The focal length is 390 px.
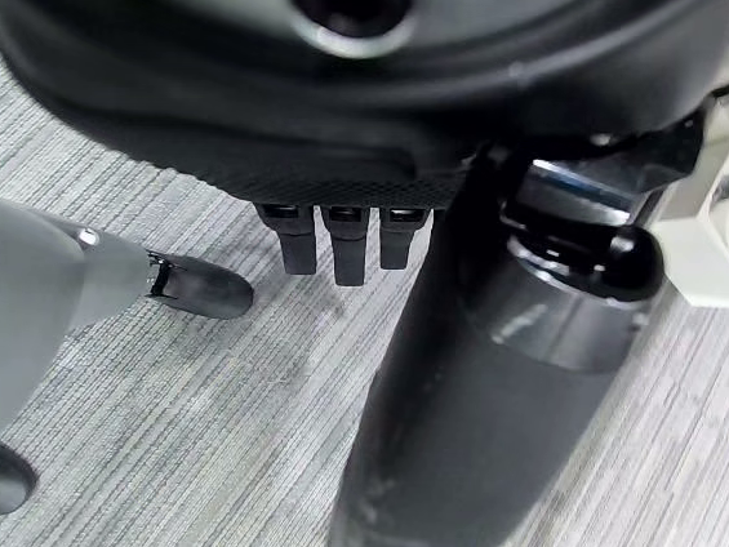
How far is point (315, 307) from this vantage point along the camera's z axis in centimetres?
61.6

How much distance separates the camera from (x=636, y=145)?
5.2cm

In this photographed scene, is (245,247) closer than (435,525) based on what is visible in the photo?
No

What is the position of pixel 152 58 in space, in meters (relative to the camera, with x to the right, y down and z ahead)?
(-0.027, -0.027, 0.053)

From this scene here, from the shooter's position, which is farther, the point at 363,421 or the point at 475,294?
the point at 363,421

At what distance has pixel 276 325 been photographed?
23.63 inches

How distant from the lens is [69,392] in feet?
1.74

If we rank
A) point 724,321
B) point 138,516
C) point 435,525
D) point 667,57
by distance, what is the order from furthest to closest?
point 724,321, point 138,516, point 435,525, point 667,57

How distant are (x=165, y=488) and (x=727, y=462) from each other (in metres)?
1.21

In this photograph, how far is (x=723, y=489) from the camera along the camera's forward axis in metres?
0.89

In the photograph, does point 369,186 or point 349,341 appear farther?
point 349,341

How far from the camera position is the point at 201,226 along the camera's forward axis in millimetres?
572

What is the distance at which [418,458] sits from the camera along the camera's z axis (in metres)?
0.07

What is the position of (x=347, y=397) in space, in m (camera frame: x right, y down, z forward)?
(-0.026, 0.200, 0.631)

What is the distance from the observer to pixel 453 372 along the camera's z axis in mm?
60

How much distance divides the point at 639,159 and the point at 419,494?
0.06 meters

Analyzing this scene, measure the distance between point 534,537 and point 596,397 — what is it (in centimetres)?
86.2

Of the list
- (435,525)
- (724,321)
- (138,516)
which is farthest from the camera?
(724,321)

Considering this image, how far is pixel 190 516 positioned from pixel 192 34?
672mm

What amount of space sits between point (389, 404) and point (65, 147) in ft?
2.06

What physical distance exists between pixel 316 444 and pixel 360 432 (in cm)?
58.8

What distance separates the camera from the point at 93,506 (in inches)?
21.10

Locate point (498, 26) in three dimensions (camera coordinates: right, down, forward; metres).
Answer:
(0.016, -0.029, 0.046)
